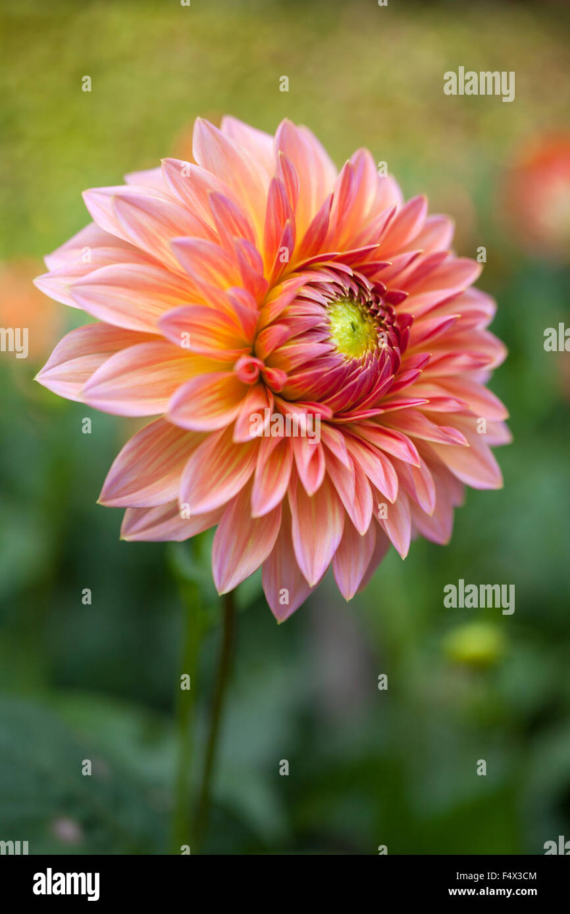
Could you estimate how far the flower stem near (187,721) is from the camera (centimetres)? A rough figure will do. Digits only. 43
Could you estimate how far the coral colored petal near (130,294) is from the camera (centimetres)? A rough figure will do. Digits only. 35
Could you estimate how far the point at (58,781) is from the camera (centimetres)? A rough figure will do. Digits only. 43
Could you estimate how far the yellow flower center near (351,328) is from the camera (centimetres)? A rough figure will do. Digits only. 37
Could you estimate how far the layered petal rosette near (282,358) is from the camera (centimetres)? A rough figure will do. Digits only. 36
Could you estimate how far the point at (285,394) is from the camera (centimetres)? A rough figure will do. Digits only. 37
